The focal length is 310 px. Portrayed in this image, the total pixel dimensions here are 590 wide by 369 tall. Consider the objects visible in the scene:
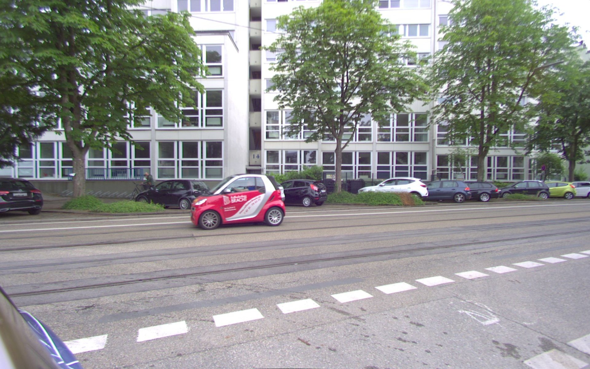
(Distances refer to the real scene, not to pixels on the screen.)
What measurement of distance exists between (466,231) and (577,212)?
921 centimetres

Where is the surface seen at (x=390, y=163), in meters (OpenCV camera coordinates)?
(9.94, -1.91, 30.51)

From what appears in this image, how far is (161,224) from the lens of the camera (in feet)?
32.0

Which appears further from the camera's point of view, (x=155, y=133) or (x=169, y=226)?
(x=155, y=133)

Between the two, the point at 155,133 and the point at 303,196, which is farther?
the point at 155,133

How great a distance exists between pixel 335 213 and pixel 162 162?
54.3ft

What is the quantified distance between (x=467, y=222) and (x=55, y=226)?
43.0 feet

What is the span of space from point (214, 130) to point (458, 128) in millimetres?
19878

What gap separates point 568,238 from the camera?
294 inches

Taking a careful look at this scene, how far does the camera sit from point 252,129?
31652 mm

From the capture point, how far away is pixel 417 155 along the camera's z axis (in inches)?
1327

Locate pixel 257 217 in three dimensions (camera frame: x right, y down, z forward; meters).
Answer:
(-0.95, 0.96, 8.77)

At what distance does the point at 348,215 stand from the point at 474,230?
4887mm

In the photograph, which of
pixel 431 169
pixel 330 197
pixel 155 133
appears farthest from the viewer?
pixel 431 169

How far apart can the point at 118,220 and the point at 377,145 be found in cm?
2490

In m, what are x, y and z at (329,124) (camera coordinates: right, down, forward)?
(2.52, -3.67, 19.70)

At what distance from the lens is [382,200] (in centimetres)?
1723

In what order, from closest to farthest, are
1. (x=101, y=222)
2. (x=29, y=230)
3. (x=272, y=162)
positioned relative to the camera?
1. (x=29, y=230)
2. (x=101, y=222)
3. (x=272, y=162)

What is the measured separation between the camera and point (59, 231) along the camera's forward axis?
27.7ft

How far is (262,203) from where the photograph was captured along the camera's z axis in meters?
8.83

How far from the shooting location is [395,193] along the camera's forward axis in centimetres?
1756

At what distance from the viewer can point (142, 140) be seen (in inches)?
905

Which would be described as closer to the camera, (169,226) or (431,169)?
(169,226)
